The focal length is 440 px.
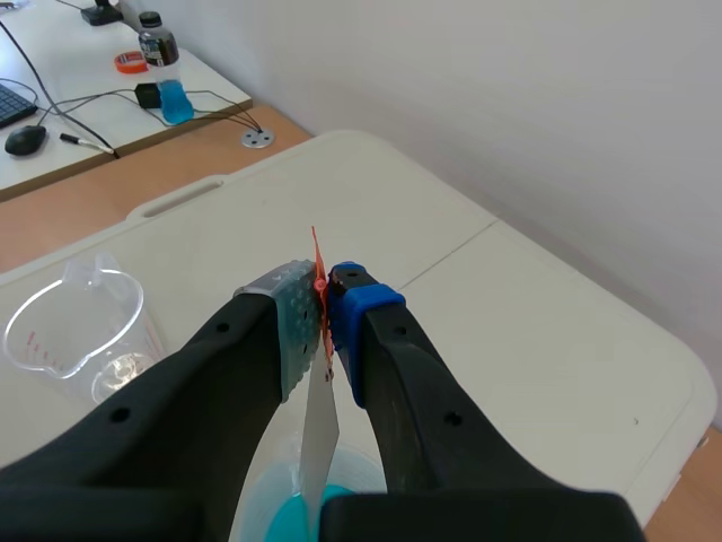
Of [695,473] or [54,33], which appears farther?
[54,33]

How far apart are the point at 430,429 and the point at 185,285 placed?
1.418ft

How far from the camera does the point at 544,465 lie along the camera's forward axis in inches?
13.67

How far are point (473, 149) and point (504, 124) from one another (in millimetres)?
72

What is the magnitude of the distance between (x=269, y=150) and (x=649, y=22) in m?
0.720

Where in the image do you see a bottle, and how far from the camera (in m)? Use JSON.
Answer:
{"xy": [166, 73], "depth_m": 0.934}

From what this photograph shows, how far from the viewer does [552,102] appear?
54.6 cm

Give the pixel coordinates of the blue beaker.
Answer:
(292, 523)

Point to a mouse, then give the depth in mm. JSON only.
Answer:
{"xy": [25, 139], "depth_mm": 902}

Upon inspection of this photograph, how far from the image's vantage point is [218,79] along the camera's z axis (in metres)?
1.124

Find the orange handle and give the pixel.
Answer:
[319,263]

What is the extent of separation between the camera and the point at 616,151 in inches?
20.33

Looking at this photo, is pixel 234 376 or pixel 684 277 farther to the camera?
pixel 684 277

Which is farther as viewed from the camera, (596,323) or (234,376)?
(596,323)

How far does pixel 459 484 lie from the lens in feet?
0.178

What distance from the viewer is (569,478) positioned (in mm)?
342

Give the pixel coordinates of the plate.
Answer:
(319, 436)

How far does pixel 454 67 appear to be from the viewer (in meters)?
0.627

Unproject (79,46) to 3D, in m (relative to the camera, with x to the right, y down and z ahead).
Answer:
(-0.804, -0.618, 1.214)

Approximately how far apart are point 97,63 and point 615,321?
1.342 metres

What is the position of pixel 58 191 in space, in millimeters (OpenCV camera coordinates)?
(-602, -150, 847)

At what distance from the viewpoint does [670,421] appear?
0.373 meters
